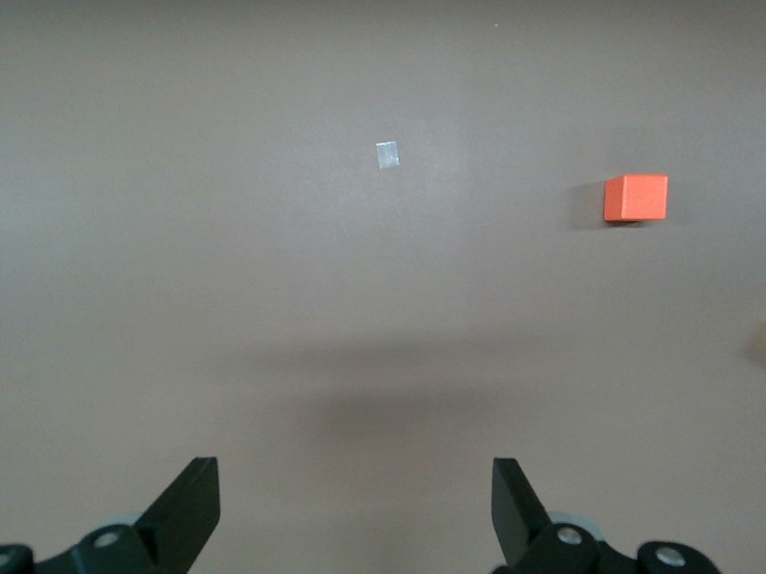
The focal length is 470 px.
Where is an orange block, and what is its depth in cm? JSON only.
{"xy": [634, 196], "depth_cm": 51.0}
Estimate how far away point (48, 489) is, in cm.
61.0
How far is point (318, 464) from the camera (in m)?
0.599
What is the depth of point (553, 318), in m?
0.573
